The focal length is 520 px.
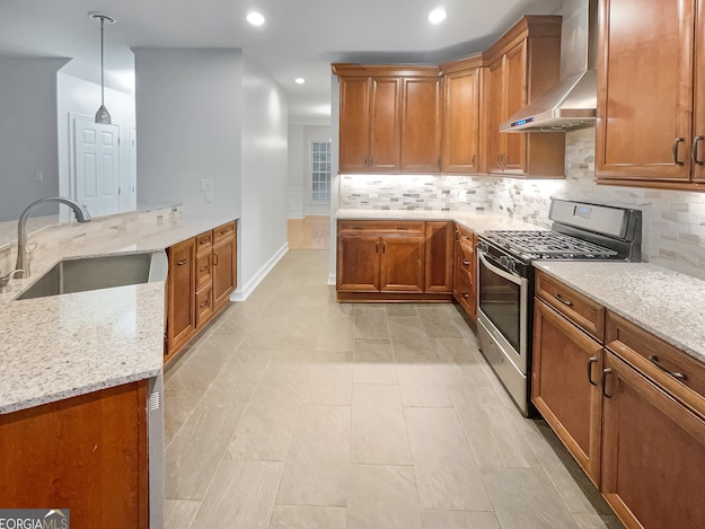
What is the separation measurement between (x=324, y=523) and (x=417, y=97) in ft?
14.4

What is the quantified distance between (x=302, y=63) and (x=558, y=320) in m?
4.36

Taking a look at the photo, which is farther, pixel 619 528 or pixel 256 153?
pixel 256 153

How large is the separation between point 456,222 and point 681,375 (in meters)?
3.53

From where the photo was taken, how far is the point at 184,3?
12.4 feet

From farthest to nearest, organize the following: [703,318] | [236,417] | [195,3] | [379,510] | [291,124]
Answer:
[291,124] → [195,3] → [236,417] → [379,510] → [703,318]

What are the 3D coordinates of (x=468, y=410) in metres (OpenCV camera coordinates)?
(0.63, 0.79, 2.87)

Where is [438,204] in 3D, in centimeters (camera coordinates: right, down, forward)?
(93, -65, 571)

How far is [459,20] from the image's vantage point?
4151mm

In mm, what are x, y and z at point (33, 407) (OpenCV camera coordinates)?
(-649, 291, 1063)

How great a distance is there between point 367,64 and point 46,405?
5.03 m

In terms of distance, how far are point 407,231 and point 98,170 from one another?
4199mm

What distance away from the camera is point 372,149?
212 inches

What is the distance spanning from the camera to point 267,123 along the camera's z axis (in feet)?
20.9

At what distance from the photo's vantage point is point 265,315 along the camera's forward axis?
4757 mm

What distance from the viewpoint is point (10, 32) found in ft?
15.2

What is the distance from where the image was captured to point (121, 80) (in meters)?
6.53

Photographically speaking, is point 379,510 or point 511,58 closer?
point 379,510

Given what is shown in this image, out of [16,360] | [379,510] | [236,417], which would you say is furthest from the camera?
[236,417]

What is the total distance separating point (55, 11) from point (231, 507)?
13.1 feet

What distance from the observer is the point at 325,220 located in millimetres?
12670

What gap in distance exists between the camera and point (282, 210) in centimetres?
796
